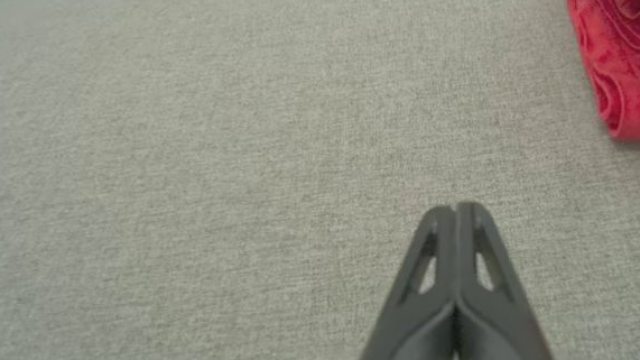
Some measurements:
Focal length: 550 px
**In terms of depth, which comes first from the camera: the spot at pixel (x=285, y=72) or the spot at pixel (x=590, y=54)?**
The spot at pixel (x=590, y=54), it seems.

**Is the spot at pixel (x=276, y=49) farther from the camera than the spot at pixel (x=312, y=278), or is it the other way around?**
The spot at pixel (x=276, y=49), by depth.

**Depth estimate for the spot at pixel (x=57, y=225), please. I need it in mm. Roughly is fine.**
That's 237 mm.

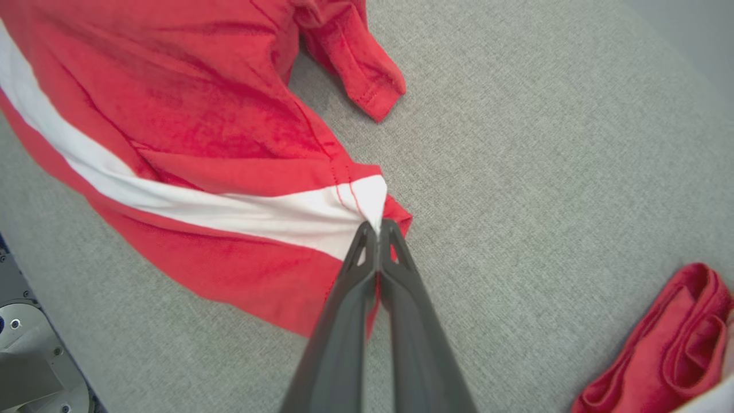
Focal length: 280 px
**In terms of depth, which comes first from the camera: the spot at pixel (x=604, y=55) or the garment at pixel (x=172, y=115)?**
The garment at pixel (x=172, y=115), it seems.

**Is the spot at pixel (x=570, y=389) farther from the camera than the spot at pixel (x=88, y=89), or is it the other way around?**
The spot at pixel (x=570, y=389), by depth.

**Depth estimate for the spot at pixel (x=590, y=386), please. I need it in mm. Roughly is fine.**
That's 133 mm.

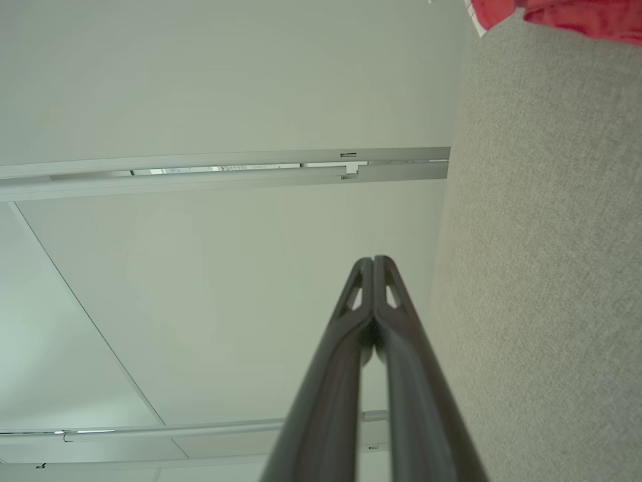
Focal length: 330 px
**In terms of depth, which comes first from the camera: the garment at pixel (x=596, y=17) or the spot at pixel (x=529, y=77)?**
The garment at pixel (x=596, y=17), it seems.

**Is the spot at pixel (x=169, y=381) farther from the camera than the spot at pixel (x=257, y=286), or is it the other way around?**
The spot at pixel (x=169, y=381), by depth.

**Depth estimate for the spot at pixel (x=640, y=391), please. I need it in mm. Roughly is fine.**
That's 126 mm.

